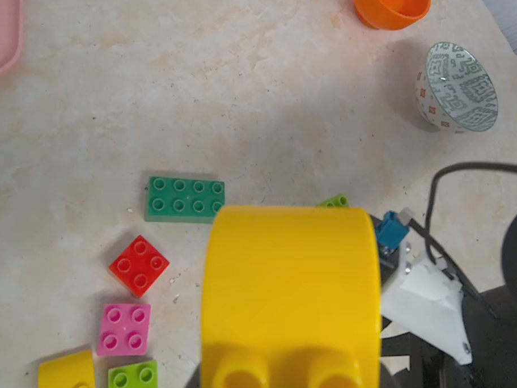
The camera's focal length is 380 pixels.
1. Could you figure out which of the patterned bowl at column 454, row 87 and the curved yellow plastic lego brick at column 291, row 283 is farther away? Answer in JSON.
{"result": "patterned bowl"}
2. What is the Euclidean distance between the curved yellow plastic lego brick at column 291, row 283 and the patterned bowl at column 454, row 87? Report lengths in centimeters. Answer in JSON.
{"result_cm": 50.6}
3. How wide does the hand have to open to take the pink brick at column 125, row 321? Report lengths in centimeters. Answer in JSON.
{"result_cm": 3.2}
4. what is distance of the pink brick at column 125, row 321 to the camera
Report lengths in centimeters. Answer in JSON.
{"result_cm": 26.8}
